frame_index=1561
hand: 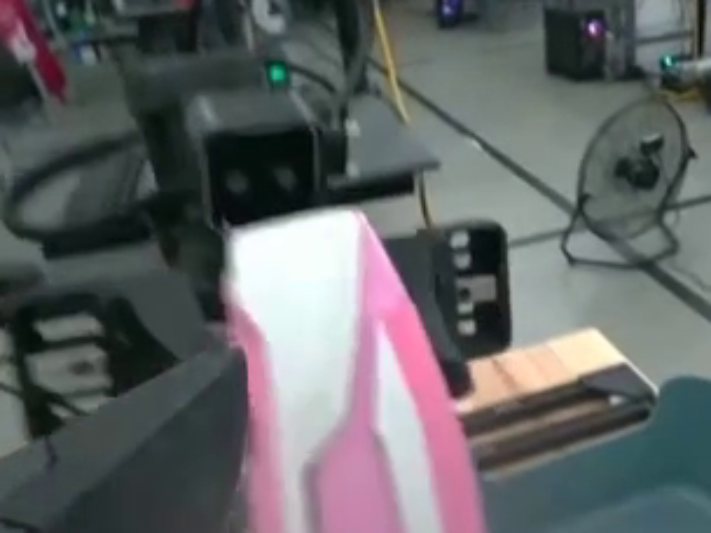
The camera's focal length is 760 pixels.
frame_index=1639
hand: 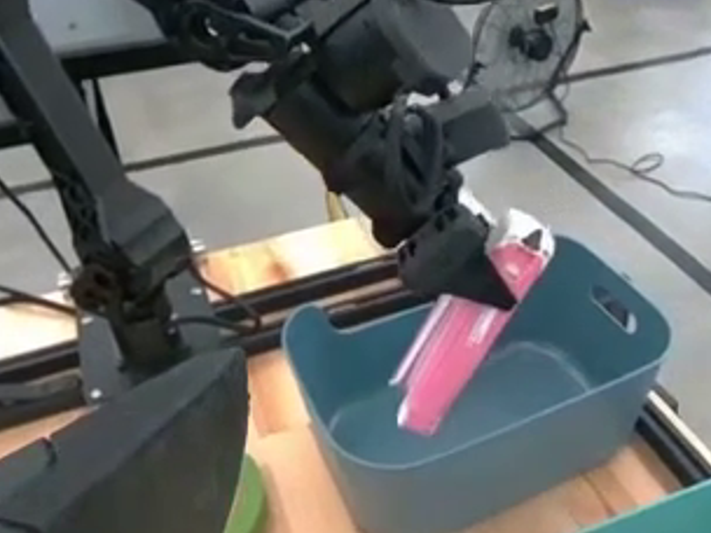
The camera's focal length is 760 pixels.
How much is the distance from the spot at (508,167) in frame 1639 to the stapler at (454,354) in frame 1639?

approx 225.4 cm

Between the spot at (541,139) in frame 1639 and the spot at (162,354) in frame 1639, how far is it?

Just about 236.0 cm.

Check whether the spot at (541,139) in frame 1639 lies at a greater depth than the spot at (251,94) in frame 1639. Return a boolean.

True

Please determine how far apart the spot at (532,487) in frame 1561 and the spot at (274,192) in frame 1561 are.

Straight line: 44.8 cm.

